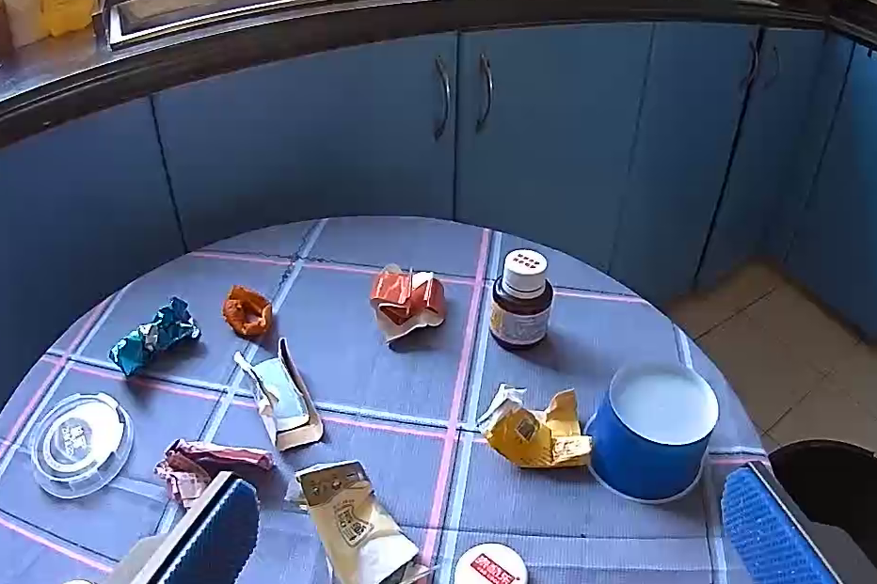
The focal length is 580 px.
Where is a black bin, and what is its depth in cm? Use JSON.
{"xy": [856, 509], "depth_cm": 46.3}
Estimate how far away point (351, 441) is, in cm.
36.1
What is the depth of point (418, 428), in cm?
37.3
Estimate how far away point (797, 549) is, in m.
0.080
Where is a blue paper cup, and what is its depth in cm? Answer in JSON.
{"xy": [654, 445], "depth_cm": 31.2}
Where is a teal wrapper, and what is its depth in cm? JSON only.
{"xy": [153, 337], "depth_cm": 38.6}
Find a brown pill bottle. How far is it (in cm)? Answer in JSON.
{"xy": [520, 298], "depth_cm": 40.7}
